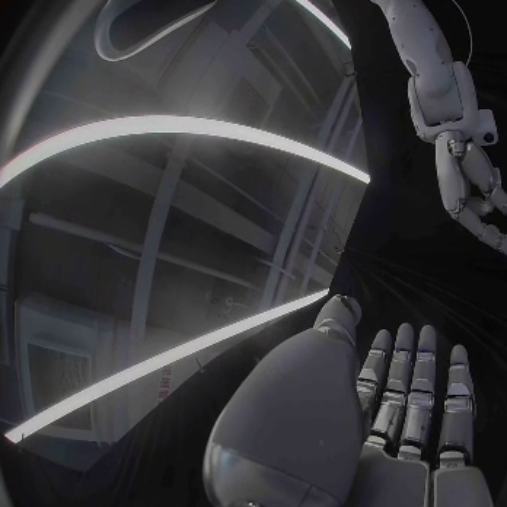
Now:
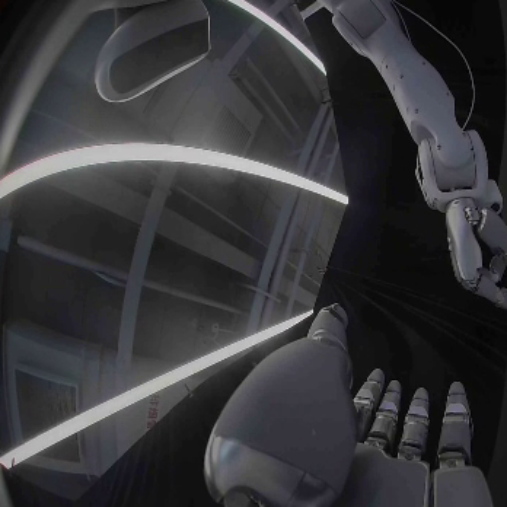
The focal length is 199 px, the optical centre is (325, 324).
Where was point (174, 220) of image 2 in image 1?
[189, 193]
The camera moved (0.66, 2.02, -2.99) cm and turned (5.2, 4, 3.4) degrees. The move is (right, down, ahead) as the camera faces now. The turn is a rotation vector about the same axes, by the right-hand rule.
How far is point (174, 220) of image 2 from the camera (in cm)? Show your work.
Same point in image 1: (189, 193)
Lens distortion: too large to triangulate
Depth: about 155.5 cm
